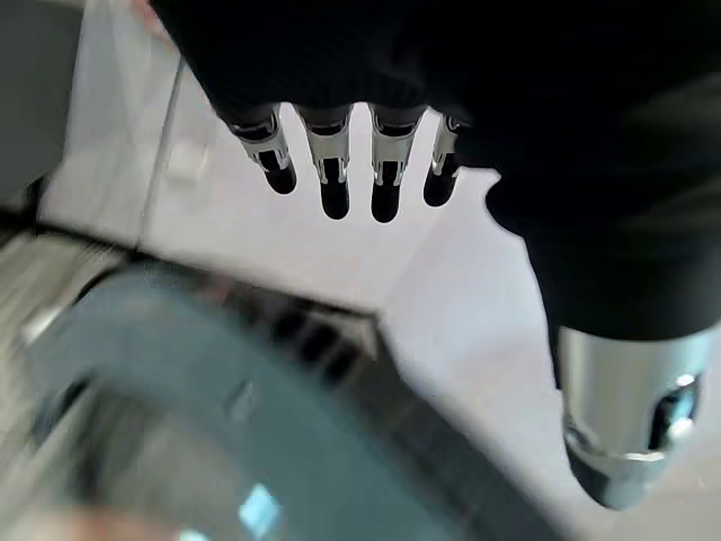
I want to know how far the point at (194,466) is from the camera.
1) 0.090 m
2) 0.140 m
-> 2
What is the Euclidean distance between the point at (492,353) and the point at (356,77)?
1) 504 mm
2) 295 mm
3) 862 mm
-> 3
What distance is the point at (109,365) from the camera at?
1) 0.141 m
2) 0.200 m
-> 1
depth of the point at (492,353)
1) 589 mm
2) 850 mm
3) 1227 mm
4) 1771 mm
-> 2
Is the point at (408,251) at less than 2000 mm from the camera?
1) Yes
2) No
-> 1
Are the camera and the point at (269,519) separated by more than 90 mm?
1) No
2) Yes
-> 2
